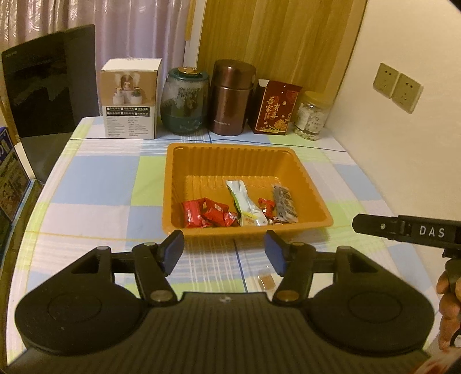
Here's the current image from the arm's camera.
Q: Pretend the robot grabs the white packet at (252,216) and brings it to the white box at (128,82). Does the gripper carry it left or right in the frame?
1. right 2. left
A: 2
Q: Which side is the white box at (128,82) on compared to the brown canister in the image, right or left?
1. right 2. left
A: 2
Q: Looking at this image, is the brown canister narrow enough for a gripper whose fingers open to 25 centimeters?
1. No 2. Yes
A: 2
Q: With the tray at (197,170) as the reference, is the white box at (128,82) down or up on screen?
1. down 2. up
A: 2
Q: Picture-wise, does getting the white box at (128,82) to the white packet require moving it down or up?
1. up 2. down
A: 2
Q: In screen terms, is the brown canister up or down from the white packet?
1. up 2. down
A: 1
